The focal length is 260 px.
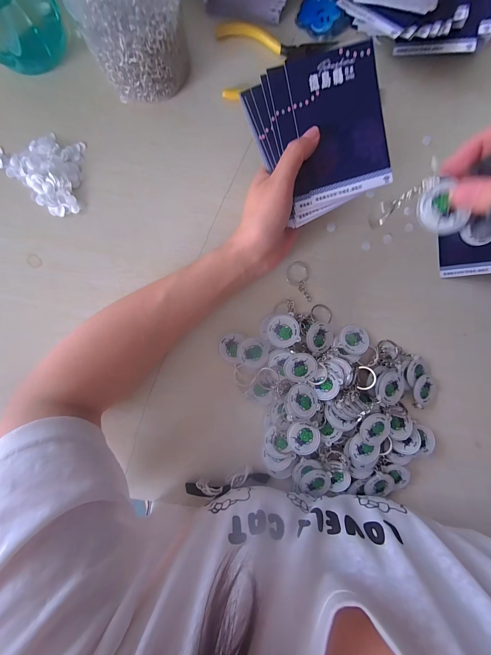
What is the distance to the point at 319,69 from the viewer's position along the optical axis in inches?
8.17

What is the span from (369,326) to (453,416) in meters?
0.152

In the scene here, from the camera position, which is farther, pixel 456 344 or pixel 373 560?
pixel 456 344

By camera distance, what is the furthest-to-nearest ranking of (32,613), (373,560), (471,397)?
(471,397) → (373,560) → (32,613)

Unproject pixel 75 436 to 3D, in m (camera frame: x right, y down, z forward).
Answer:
(-0.128, 0.082, 0.196)

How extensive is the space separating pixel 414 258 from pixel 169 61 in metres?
0.301

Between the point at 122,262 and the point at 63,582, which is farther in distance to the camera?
the point at 122,262

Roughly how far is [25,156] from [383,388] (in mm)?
424

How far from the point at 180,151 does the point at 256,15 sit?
14.8 cm

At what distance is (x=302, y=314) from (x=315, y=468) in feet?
0.544

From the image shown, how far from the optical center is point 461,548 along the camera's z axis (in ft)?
0.699

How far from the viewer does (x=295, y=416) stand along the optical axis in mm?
258

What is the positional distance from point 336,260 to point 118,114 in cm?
27.0

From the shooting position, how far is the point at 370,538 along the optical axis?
215 mm

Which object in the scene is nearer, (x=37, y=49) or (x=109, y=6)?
(x=109, y=6)

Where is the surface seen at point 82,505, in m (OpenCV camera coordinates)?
(-0.110, 0.120, 0.176)

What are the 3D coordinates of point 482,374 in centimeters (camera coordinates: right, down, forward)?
(28.3, 5.5, 31.0)

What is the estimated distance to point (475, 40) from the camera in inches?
9.93

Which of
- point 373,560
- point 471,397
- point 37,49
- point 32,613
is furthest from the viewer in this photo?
point 471,397

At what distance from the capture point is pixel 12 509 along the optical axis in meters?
0.158

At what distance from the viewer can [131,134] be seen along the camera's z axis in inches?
10.39

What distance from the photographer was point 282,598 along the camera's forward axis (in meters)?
0.170

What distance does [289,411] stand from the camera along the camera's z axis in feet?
0.854
